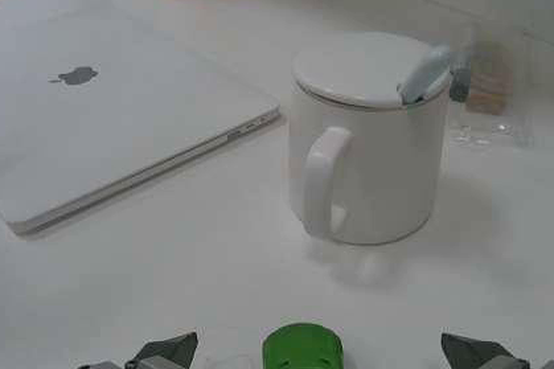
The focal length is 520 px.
Need to know how long the white mug is before moving on. -> approx. 4.8 in
Quick one: is the white mug under 2 in wide? (Y/N) -> N
